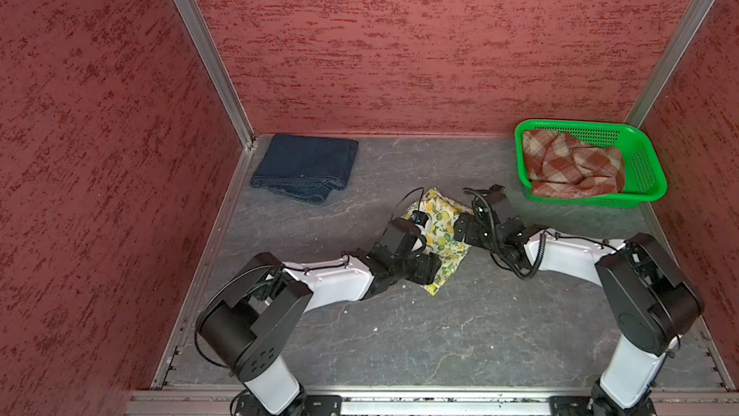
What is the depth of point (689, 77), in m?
0.995
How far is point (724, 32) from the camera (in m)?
0.882
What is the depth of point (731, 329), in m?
0.851
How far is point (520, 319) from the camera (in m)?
0.882
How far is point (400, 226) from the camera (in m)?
0.728
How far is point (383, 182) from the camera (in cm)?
113.2
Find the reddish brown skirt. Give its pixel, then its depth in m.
(557, 165), 1.112 m
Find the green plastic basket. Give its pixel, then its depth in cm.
(644, 177), 108.6 cm
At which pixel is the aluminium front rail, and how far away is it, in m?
(159, 411), 1.348 m
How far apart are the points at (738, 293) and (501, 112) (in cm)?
71.3
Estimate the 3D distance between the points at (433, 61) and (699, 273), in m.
0.841
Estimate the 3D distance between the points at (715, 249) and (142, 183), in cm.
125.5
